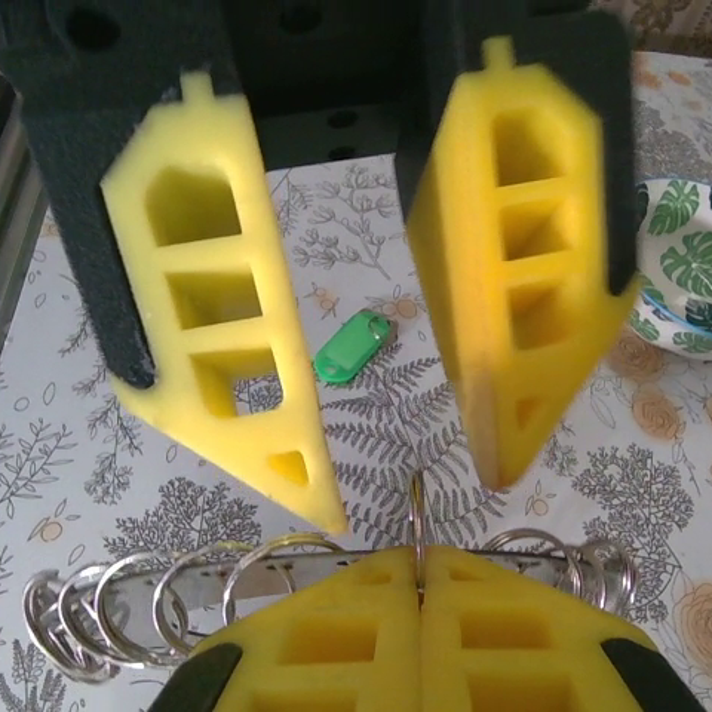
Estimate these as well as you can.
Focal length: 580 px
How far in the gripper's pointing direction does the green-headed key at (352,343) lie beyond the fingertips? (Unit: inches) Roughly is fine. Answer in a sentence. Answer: The gripper's remaining advance to be level with the green-headed key at (352,343) is 8 in.
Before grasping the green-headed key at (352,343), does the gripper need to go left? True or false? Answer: True
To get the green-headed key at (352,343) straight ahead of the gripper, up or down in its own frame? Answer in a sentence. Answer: For pointing at the green-headed key at (352,343), the required vertical shift in gripper coordinates is down.
